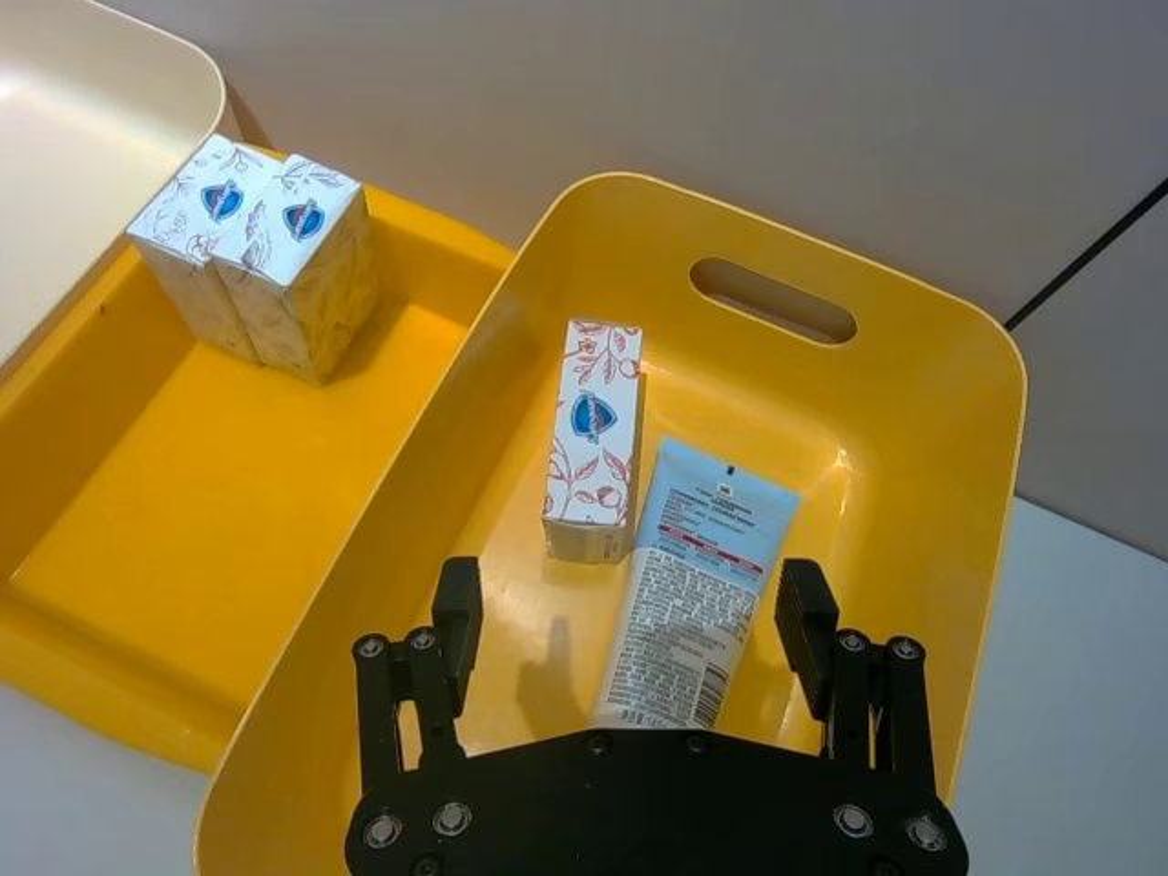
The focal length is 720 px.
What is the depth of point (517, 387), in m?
0.346
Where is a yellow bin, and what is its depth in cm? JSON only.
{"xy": [949, 475], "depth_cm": 30.3}
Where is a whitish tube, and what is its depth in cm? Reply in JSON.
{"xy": [699, 581], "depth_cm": 32.2}
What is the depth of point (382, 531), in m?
0.257
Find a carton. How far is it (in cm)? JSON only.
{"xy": [594, 438], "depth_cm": 30.7}
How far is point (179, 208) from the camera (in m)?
0.293
